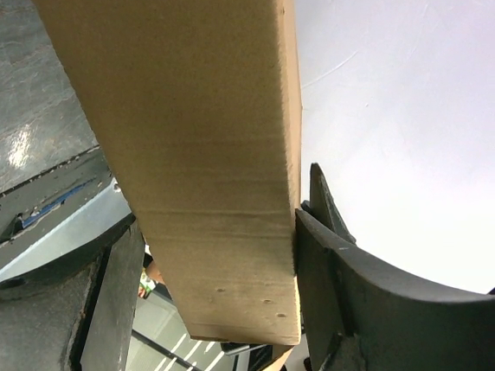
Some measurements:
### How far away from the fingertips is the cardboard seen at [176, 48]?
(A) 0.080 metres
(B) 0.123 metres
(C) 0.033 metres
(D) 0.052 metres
(A) 0.080 metres

